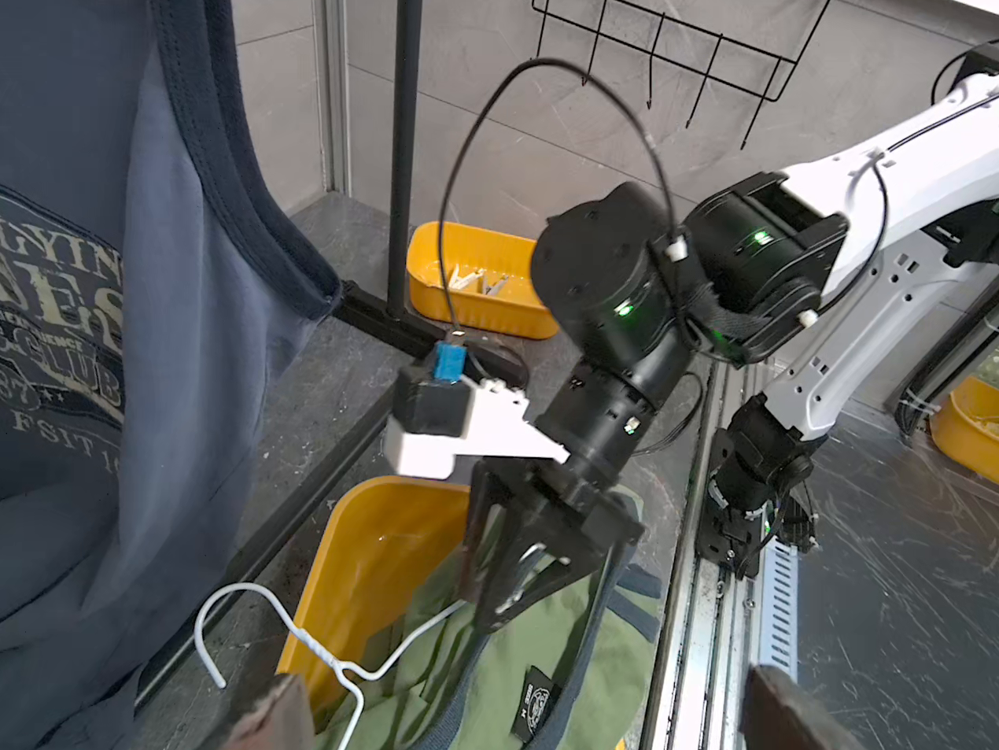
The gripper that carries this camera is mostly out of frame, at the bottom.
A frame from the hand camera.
| gripper tip distance to the yellow bin near x=396, y=520 | 0.437 metres |
